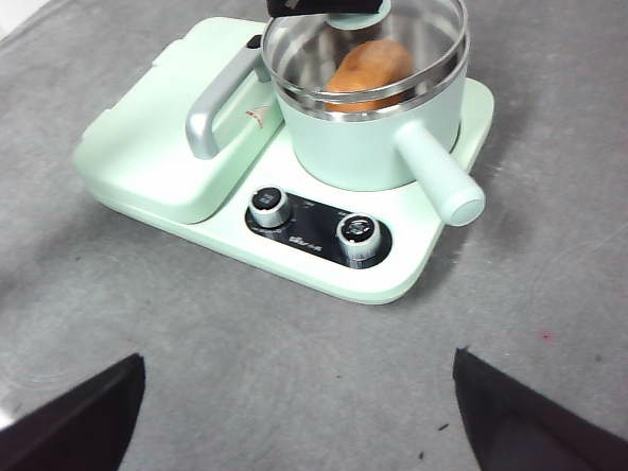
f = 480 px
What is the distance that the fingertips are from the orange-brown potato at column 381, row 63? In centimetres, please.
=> 31.6 cm
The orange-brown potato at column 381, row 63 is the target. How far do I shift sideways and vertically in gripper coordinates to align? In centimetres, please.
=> right 6.6 cm, up 7.5 cm
